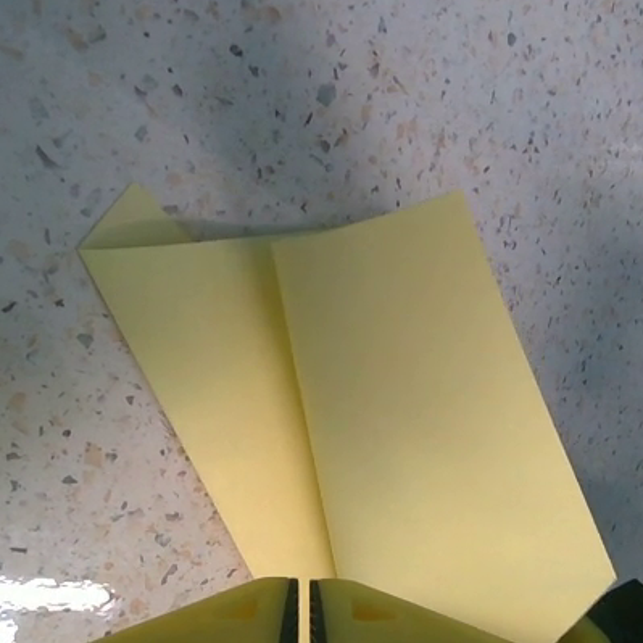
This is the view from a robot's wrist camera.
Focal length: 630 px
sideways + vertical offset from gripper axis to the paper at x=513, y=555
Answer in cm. 5.0 centimeters to the right, 3.3 centimeters down
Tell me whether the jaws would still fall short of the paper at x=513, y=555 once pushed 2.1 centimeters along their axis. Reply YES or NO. YES
